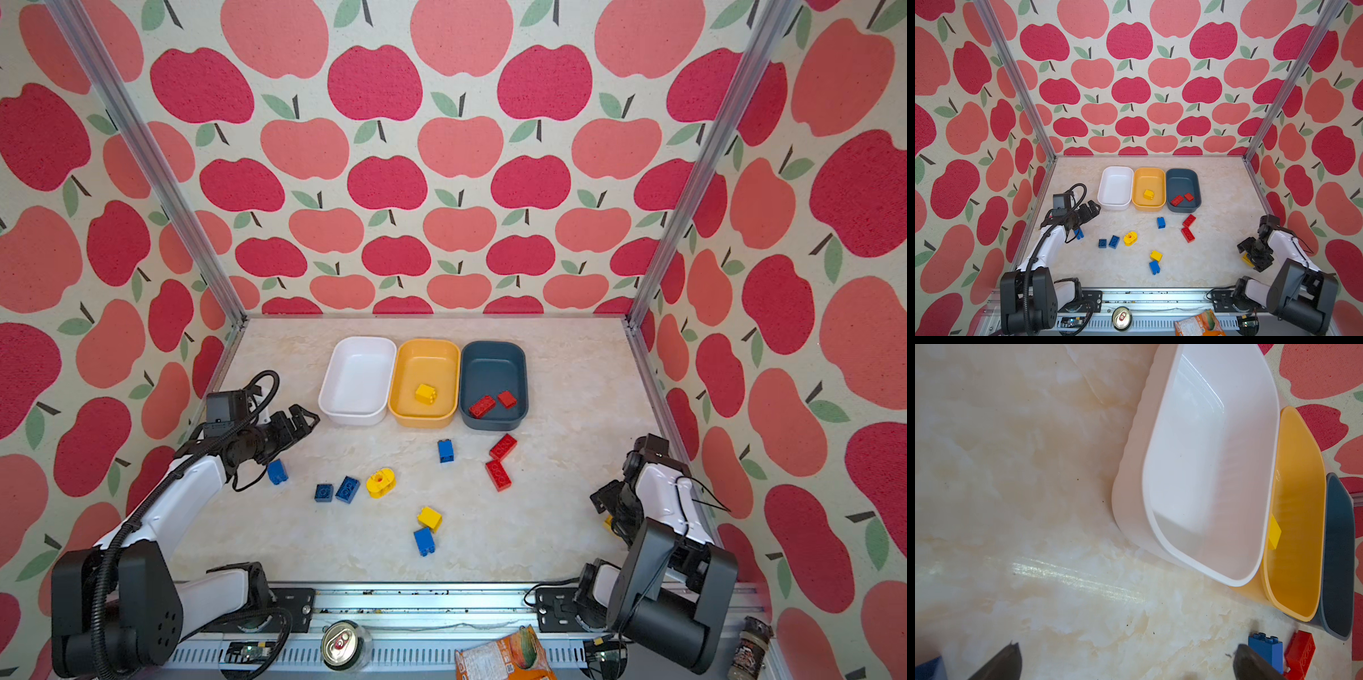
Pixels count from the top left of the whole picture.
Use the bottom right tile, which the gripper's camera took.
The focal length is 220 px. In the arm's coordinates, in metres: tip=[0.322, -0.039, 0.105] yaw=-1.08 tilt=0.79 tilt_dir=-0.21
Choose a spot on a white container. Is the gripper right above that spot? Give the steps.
White container: pixel (1205, 464)
Going straight down, the gripper lands at: (1057, 609)
Gap right in the image ≈ 0.182 m
Gap up in the image ≈ 0.144 m
Image right, in the arm's axes = (cos(yaw), sin(yaw)) = (cos(-1.08), sin(-1.08)) = (0.471, -0.882)
Image up, in the arm's axes = (-sin(yaw), cos(yaw)) = (0.882, 0.471)
Move = gap right × image right + gap up × image up = 0.182 × (0.471, -0.882) + 0.144 × (0.882, 0.471) = (0.213, -0.093) m
Target = tip + move = (0.322, -0.039) + (0.213, -0.093) = (0.535, -0.132) m
Length of the move = √(0.213² + (-0.093)²) = 0.232 m
Lined up (within 0.02 m)? 0.232 ≥ 0.02, so no
